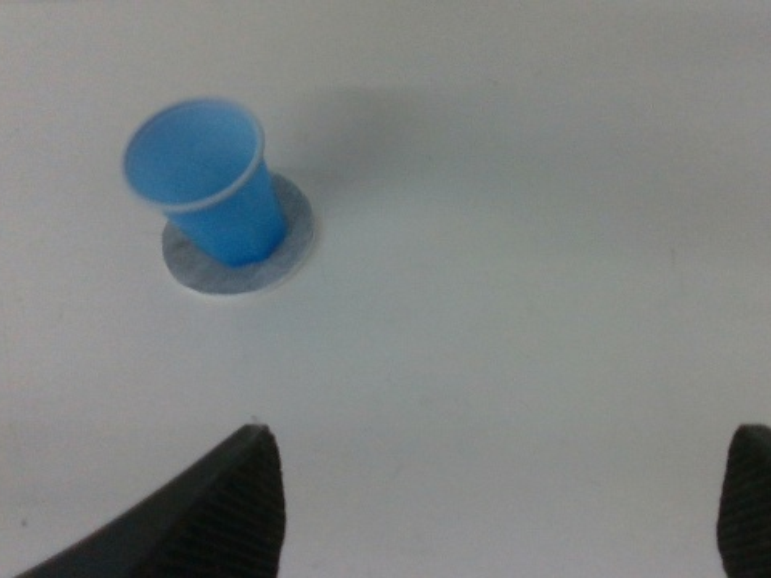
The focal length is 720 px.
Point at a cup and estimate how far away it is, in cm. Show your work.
Location: (196, 170)
Edge pixels: (173, 222), (262, 132)
Apparent size = √((262 − 173)² + (222 − 132)²) = 127 px
Real size ≈ 6.3 cm
Depth = focal length × real size / apparent size = 720 × 6.3 / 127 = 35.7 cm
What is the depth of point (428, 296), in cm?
40.3
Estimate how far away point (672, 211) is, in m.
0.417
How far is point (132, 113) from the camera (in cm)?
49.9
